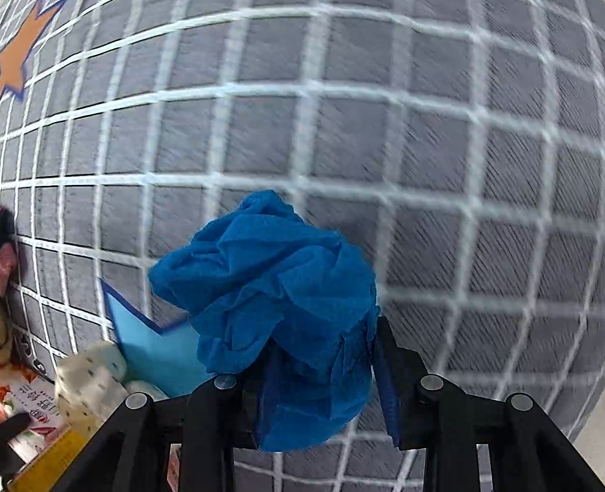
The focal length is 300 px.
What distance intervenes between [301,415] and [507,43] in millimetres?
220

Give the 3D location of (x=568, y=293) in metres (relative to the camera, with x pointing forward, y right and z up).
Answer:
(0.134, 0.168, -0.030)

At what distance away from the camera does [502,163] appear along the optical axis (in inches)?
5.17

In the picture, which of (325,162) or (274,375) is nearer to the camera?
(274,375)

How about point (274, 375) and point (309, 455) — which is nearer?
point (274, 375)

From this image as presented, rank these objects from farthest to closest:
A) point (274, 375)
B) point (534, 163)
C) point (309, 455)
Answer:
point (309, 455) > point (534, 163) > point (274, 375)

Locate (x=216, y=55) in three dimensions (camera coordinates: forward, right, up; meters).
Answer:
(0.149, -0.054, 0.113)

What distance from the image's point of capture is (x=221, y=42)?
0.147m

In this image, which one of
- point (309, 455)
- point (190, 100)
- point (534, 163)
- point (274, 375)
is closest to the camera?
point (274, 375)

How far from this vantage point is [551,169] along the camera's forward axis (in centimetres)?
12.6

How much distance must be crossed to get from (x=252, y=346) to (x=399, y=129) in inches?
4.88

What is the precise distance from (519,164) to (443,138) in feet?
0.156

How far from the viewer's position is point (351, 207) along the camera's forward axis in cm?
15.2

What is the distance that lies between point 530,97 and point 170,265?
198mm

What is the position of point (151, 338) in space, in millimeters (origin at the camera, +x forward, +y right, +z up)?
(185, -107, -64)

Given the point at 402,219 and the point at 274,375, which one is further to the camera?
the point at 402,219

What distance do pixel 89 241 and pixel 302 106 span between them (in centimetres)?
17.5

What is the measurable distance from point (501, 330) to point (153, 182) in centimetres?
22.7

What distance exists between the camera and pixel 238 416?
0.064 meters

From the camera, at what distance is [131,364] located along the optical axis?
0.195m

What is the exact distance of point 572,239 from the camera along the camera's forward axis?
0.129 m

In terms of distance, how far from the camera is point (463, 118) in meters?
0.133

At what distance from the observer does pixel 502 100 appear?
12.6 centimetres
